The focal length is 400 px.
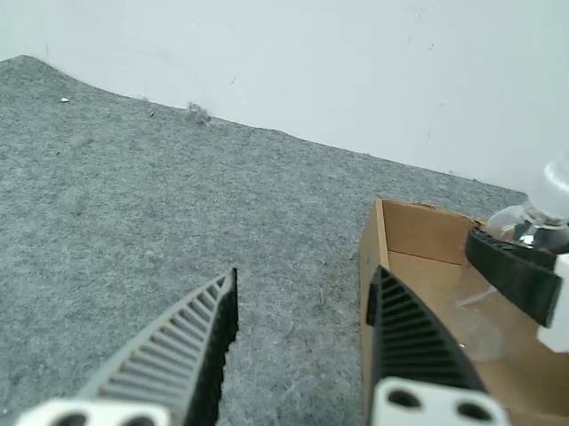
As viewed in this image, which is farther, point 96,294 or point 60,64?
point 60,64

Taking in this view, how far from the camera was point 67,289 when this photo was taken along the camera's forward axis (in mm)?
248

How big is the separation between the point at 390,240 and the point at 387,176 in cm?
9.8

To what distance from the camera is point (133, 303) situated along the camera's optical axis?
24.5 cm

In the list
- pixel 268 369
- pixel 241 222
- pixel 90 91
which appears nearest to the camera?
pixel 268 369

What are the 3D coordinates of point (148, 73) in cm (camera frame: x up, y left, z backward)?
(17.4, 16.5, -49.3)

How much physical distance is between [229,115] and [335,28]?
0.16 m

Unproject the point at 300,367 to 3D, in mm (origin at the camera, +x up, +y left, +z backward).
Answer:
(-87, -10, -228)

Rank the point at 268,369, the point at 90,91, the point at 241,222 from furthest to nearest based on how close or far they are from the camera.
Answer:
the point at 90,91 → the point at 241,222 → the point at 268,369

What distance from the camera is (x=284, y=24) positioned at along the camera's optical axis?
42.4cm

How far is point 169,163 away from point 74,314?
163 mm

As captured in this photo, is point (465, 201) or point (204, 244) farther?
point (465, 201)

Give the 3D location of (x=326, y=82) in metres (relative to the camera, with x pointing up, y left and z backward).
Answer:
(0.149, -0.049, -0.450)

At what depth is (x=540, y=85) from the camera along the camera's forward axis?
387 millimetres

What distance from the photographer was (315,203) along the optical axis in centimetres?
34.8

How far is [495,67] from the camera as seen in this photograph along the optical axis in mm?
389

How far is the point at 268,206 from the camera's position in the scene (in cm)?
33.5

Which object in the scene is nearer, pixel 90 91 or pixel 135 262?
pixel 135 262

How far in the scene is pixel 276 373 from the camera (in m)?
0.22

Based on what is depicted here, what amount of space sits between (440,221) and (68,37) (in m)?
0.48

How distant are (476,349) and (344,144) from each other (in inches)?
11.41

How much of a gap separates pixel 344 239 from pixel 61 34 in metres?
0.44

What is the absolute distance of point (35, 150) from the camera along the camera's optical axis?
1.134 feet
